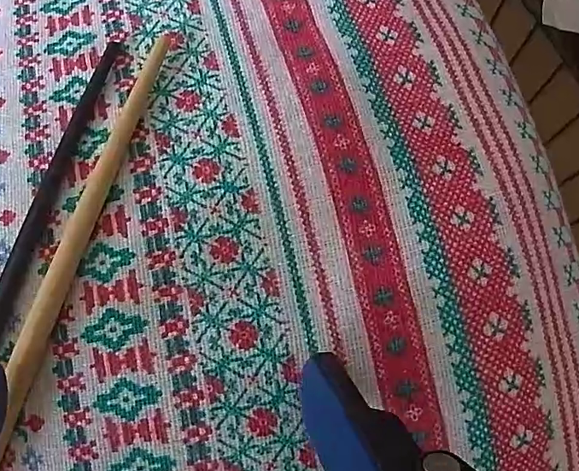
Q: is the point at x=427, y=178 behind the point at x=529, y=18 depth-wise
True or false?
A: False.
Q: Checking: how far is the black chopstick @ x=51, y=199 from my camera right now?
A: I'd estimate 130 mm.
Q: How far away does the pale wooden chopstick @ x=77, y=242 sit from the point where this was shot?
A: About 126 mm.
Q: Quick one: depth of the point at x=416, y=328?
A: It's about 130 mm away.
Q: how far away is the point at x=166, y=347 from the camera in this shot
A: The point at x=166, y=347 sits about 124 mm away.
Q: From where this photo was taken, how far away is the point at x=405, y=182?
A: I'd estimate 139 mm.
